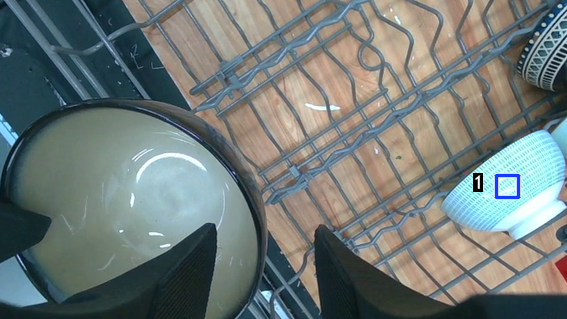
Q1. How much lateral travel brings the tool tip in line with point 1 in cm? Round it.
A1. Roughly 19 centimeters right for point 1.

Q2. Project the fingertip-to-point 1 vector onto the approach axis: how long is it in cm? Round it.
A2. 10 centimeters in the pointing direction.

